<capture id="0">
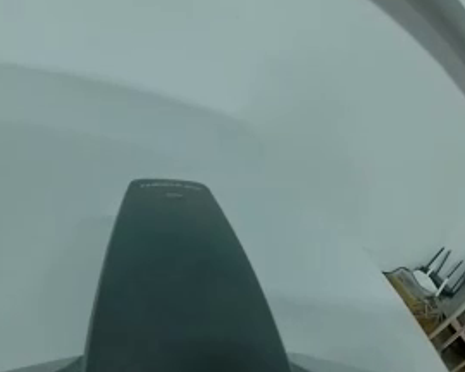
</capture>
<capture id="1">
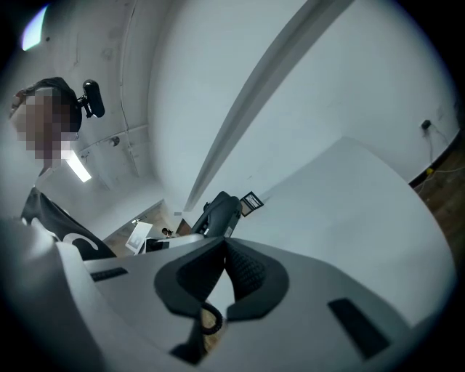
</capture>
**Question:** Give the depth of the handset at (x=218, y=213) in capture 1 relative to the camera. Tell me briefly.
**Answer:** Estimated at 19.4 cm.

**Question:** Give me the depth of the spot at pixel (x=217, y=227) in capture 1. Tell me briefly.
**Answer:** 17.9 cm from the camera.

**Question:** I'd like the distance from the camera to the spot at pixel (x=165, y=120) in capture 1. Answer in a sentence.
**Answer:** It's about 119.3 cm away.

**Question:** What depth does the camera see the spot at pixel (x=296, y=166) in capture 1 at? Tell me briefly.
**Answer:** About 77.5 cm.

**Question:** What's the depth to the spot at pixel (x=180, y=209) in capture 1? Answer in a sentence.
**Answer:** It's roughly 260.7 cm from the lens.

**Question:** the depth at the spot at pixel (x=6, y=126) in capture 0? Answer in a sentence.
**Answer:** I'd estimate 24.9 cm.

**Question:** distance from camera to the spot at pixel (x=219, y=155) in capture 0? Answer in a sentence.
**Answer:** The spot at pixel (x=219, y=155) in capture 0 sits about 41.2 cm away.

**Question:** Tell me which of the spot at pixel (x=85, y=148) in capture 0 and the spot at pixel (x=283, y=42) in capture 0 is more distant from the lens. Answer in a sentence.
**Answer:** The more distant is the spot at pixel (x=283, y=42) in capture 0.

